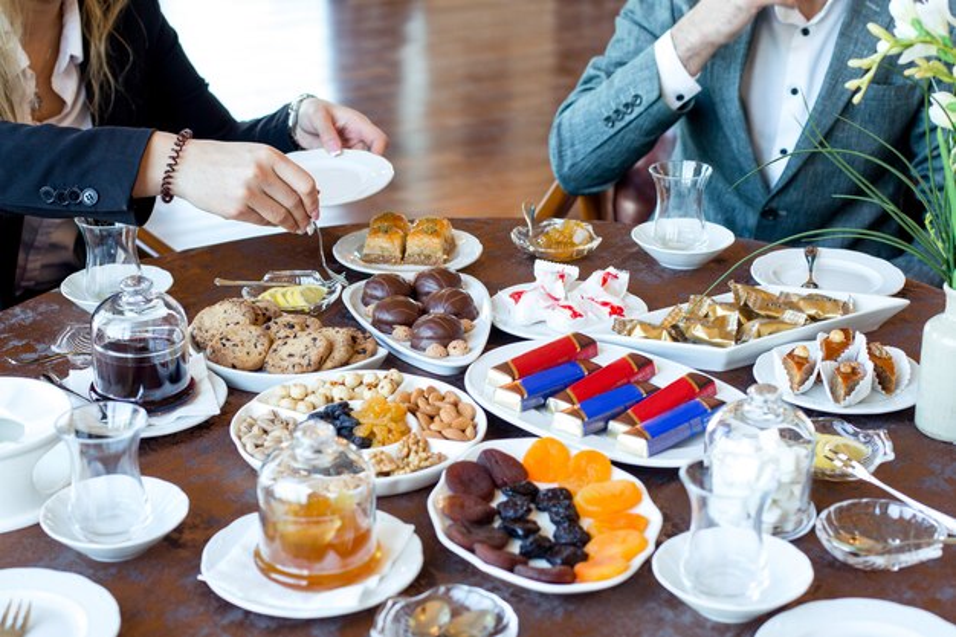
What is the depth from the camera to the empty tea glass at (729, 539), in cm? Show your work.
Edges: (700, 460), (700, 596)
Actual size parallel to the image plane ≈ 13.1 cm
Size in the image = 596 - 460 = 136 px
Focal length ≈ 1250 px
Depth = focal length * actual size / size in the image = 1250 * 13.1 / 136 = 120.4 cm
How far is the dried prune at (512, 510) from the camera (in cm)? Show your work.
Edges: (497, 511), (533, 506)
Actual size parallel to the image plane ≈ 3.8 cm
Size in the image = sqrt((533 - 497)^2 + (511 - 506)^2) = 36 px
Depth = focal length * actual size / size in the image = 1250 * 3.8 / 36 = 131.9 cm
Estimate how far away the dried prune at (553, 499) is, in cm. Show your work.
Edges: (534, 505), (570, 492)
Actual size parallel to the image plane ≈ 4.1 cm
Size in the image = sqrt((570 - 534)^2 + (505 - 492)^2) = 38 px
Depth = focal length * actual size / size in the image = 1250 * 4.1 / 38 = 134.9 cm
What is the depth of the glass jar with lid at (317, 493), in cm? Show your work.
Edges: (317, 419), (317, 589)
Actual size parallel to the image plane ≈ 16.5 cm
Size in the image = 589 - 419 = 170 px
Depth = focal length * actual size / size in the image = 1250 * 16.5 / 170 = 121.3 cm
